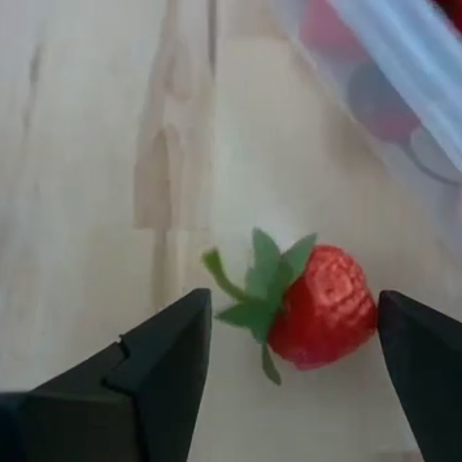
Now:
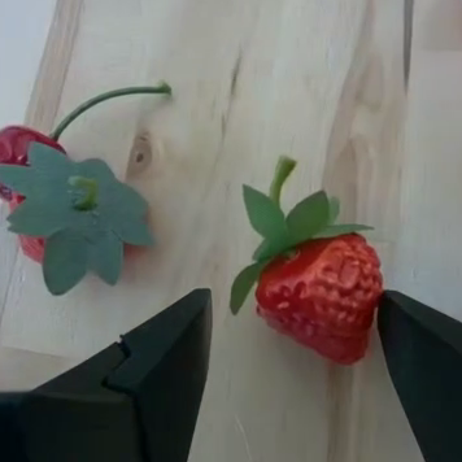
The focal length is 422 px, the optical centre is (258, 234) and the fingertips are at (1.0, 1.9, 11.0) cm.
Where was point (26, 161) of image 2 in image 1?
out of view
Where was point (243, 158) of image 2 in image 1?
[51, 155]
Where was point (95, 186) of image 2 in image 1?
out of view
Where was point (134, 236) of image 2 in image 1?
out of view
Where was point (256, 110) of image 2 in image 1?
[61, 103]
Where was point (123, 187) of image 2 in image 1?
out of view
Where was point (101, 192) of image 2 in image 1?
out of view
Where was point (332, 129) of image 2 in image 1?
[142, 120]
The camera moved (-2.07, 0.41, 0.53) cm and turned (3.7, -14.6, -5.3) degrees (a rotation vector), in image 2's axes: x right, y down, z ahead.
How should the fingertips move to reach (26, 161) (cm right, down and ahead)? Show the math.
Match in image 1: out of view, so can't triangulate
Depth ≈ 11.6 cm
Right of the camera = (x - centre x) * depth / focal length = (26 - 258) * 11.6 / 422 = -6.4 cm
Down from the camera = (y - centre y) * depth / focal length = (161 - 234) * 11.6 / 422 = -2.0 cm
Offset = (right, down, depth) - fingertips = (-6.4, -2.0, 11.6) - (1.0, 1.9, 11.0) = (-7.4, -3.9, 0.6) cm
Is that point where the fingertips would close? no
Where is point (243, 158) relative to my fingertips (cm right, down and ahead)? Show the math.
Match in image 1: (51, 155)
Lens distortion: small
Corrected for the turn = (51, 155) rotated by (-3.7, 14.6, 5.3) degrees = (179, 176)
Parallax in x = 179 - 243 = -64 px
Pixels from centre = 179 - 258 = -79 px
Depth = (focal length * move right - pixels from centre * move ahead) / parallax = (422 * (-2.07) - (-79) * 0.53) / (-64) = (-873.54 - (-41.87)) / (-64) = -831.67 / (-64) = 13.0 cm
Right of the camera = (x - centre x) * depth / focal length = (243 - 258) * 13.0 / 422 = -0.5 cm
Down from the camera = (y - centre y) * depth / focal length = (158 - 234) * 13.0 / 422 = -2.3 cm
Offset = (right, down, depth) - fingertips = (-0.5, -2.3, 13.0) - (1.0, 1.9, 11.0) = (-1.5, -4.2, 2.0) cm
Is that point where the fingertips would close? no
